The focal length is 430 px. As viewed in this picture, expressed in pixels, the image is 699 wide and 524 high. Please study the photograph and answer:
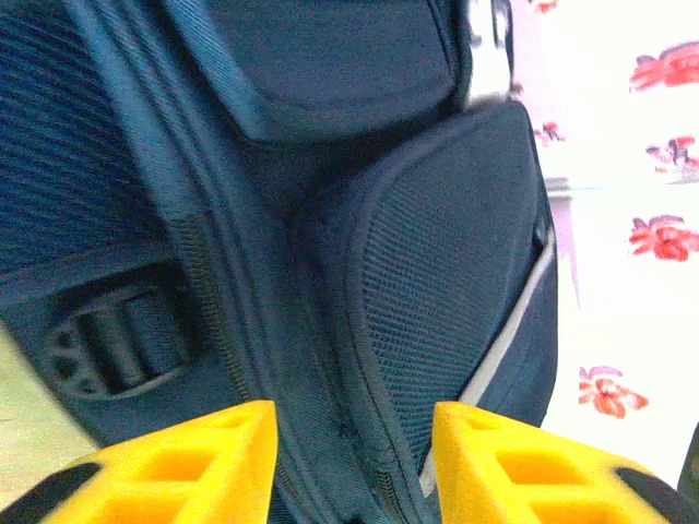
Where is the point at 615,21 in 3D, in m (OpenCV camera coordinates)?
(0.280, -0.253, 0.447)

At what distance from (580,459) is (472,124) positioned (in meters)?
0.173

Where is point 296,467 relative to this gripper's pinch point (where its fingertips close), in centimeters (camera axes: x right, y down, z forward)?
(-1.8, 3.5, 3.8)

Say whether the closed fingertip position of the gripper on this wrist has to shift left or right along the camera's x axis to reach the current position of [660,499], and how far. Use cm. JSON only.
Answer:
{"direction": "right", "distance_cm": 4.0}

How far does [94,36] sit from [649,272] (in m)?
0.838

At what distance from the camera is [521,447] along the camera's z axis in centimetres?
7.0

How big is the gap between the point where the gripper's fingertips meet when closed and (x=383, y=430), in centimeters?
5.2

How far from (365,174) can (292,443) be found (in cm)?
9.2

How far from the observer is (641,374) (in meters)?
0.685

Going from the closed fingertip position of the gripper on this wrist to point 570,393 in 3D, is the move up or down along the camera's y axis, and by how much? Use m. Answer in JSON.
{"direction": "down", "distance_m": 0.166}

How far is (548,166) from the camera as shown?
756 mm

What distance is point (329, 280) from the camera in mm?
134

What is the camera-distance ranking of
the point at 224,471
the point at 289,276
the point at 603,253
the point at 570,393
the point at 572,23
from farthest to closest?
the point at 603,253 → the point at 570,393 → the point at 572,23 → the point at 289,276 → the point at 224,471

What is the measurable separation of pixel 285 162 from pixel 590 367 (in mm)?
760

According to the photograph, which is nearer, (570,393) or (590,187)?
(570,393)

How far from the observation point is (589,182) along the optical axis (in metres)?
0.787

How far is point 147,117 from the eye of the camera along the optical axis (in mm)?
104

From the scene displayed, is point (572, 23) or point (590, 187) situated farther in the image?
point (590, 187)

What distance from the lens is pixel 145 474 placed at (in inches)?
2.58

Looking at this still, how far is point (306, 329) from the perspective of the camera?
136mm

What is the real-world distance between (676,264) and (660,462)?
0.311 metres

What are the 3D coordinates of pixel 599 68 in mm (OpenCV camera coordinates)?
(301, -234, 513)

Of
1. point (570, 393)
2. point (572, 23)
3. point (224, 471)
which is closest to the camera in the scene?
point (224, 471)

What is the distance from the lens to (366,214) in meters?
0.138

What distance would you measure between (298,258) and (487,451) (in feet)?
0.278

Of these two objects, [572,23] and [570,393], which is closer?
[572,23]

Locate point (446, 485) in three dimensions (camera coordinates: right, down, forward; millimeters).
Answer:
(19, 43, 83)
